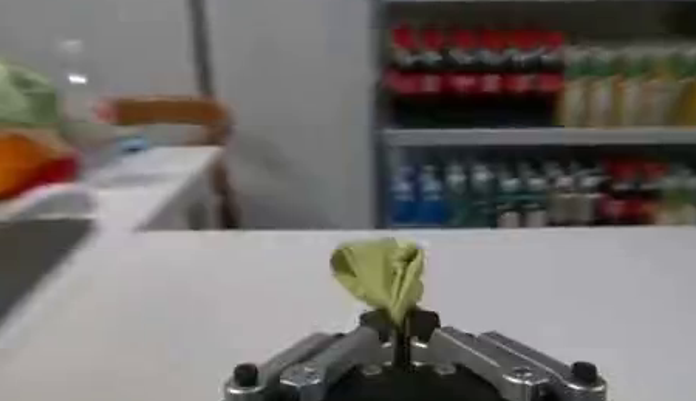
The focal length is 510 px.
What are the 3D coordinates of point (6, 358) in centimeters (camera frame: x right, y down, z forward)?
(-29.2, 13.5, 44.9)

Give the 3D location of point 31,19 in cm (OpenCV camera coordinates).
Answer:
(-115.3, -66.1, 188.8)

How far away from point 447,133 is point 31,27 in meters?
1.603

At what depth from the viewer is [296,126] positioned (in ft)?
6.376

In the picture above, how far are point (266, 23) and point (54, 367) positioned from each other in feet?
5.179

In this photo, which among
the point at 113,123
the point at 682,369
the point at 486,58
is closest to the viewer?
the point at 682,369

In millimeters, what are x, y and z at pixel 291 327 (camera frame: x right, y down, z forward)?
(-51, 116, 473)

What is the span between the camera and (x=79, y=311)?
0.512 metres

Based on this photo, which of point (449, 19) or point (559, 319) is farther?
point (449, 19)

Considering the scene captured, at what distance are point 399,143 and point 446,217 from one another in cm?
25.3

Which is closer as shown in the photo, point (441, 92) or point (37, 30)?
point (441, 92)

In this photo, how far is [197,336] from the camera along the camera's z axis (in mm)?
467

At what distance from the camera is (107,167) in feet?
2.800

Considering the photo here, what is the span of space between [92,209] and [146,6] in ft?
4.387

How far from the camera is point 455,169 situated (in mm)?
1436

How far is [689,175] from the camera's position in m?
1.392

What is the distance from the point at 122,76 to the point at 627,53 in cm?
169.4

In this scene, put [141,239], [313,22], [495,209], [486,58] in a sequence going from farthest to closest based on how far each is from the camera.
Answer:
[313,22] > [495,209] > [486,58] > [141,239]

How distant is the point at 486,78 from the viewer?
1.288 m

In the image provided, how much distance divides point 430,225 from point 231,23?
1.034 metres

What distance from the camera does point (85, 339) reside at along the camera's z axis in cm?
47.0

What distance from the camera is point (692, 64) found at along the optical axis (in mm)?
1249

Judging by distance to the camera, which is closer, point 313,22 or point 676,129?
point 676,129
